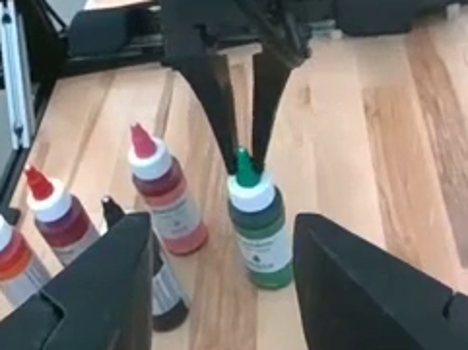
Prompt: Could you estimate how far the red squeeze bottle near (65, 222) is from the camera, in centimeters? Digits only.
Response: 42.8

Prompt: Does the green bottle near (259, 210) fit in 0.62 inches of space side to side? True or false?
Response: False

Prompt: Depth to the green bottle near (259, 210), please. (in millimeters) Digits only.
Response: 379

